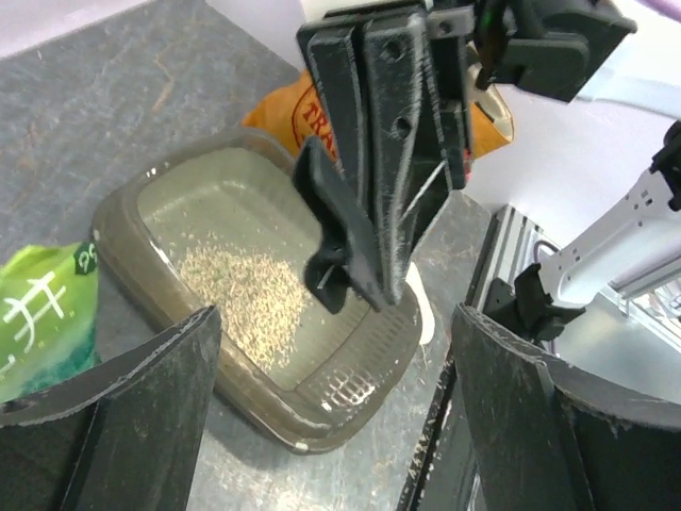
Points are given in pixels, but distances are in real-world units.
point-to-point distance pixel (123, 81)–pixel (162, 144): 120 mm
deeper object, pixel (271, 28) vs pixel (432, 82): pixel (271, 28)
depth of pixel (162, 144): 622 mm
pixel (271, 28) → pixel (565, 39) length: 692 mm
